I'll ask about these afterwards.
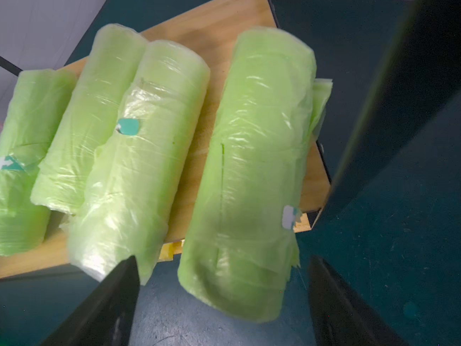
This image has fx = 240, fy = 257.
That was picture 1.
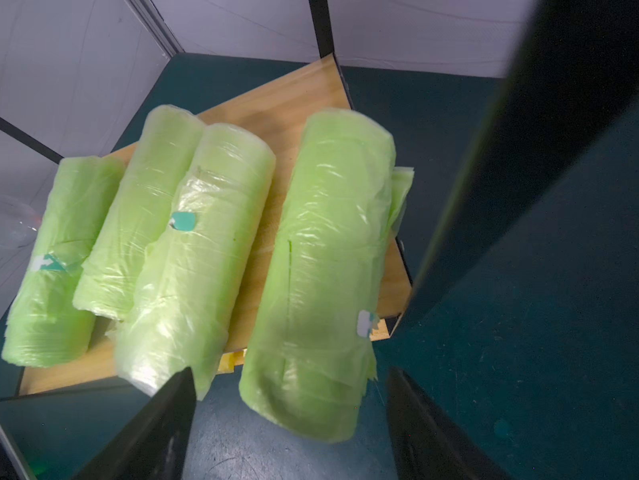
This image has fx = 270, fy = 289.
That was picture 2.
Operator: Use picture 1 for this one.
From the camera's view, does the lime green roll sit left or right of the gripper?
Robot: left
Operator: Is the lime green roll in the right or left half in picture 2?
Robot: left
